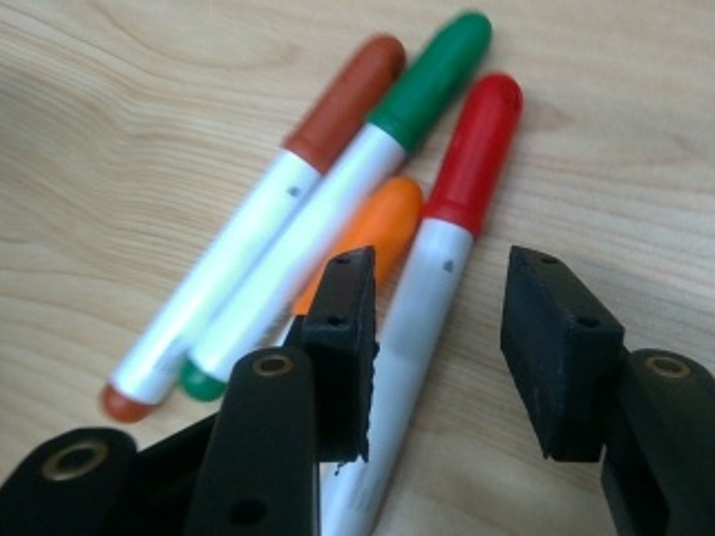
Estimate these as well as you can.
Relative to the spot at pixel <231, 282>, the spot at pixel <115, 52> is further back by 5.4 cm.
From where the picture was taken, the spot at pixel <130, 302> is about 16.1 cm away.
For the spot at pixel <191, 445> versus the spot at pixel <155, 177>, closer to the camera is the spot at pixel <191, 445>.
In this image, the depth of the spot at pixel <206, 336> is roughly 13.5 cm.
